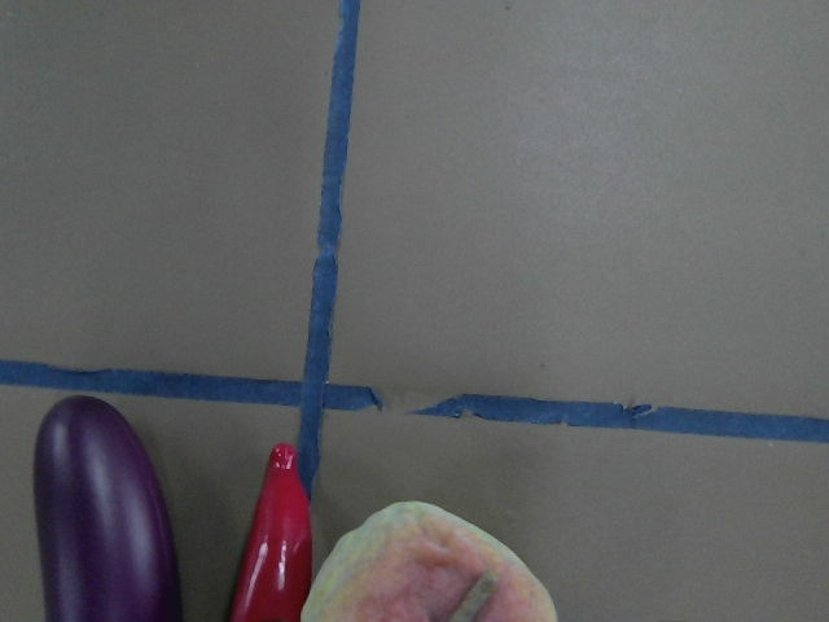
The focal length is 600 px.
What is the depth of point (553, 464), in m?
0.24
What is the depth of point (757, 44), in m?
0.28
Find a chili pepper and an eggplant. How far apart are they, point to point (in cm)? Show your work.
Chili pepper: pixel (275, 575), depth ≈ 19.8 cm
Eggplant: pixel (105, 531), depth ≈ 20.0 cm
Gap across the image ≈ 5.9 cm
Depth gap = 20.0 − 19.8 = 0.2 cm
Total distance = √(gap across the image² + depth gap²) = √(5.9² + 0.2²) = 5.9 cm
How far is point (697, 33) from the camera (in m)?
0.28
